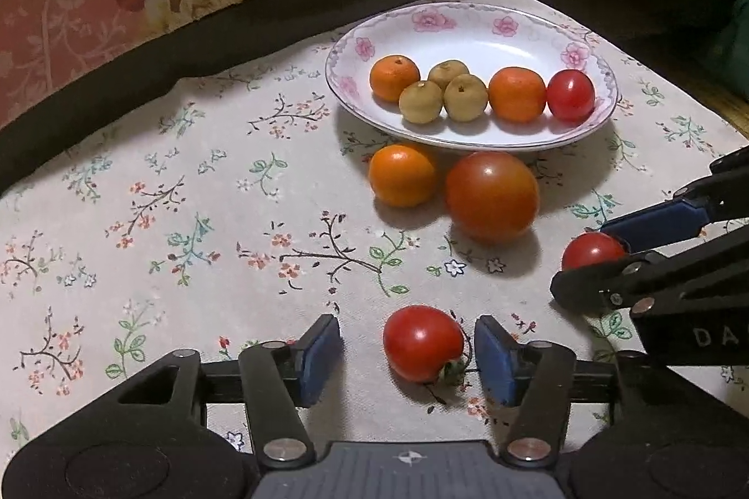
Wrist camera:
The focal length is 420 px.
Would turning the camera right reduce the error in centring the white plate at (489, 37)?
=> Yes.
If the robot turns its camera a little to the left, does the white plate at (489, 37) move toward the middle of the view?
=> No.
